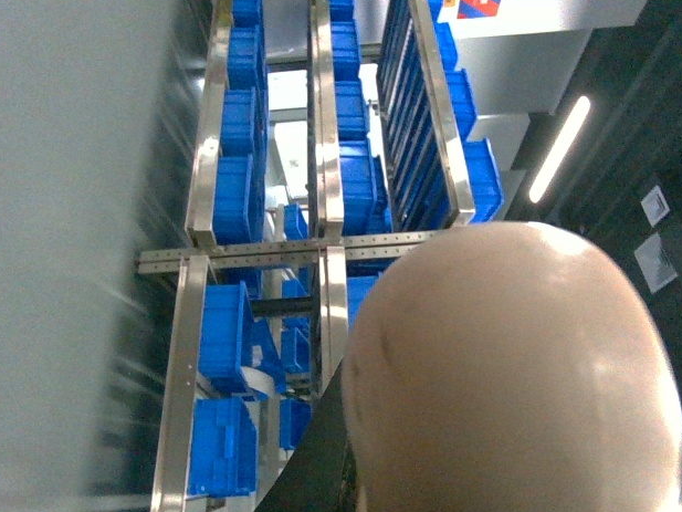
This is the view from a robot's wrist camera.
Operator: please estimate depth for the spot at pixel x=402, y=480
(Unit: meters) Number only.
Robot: 0.061
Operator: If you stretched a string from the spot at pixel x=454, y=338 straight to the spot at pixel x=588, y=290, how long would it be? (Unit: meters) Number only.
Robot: 0.021
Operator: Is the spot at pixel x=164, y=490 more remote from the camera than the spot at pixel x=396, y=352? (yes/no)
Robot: yes
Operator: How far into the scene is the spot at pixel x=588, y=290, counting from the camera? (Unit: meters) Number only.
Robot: 0.062
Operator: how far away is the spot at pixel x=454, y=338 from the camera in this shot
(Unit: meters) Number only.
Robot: 0.061
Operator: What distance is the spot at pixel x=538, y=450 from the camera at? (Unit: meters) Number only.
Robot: 0.055
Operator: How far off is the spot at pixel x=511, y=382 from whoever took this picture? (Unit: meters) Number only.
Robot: 0.058
